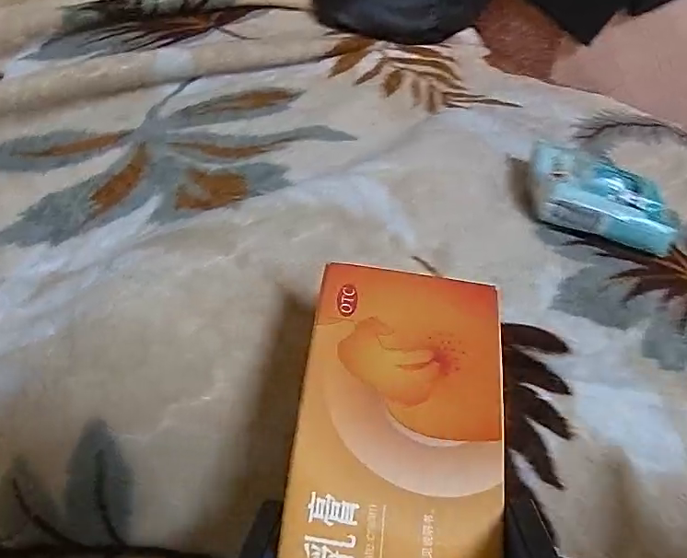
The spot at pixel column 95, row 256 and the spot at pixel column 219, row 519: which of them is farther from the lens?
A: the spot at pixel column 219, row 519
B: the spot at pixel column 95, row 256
B
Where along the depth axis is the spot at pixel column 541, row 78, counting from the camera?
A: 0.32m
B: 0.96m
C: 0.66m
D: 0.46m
D
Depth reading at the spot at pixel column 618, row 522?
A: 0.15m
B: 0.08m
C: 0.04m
A
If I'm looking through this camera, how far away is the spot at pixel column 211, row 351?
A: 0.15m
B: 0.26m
A
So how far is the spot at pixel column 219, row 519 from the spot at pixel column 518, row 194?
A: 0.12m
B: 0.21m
B
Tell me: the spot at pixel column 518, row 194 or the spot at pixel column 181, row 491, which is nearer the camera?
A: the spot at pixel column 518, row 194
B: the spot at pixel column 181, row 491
B
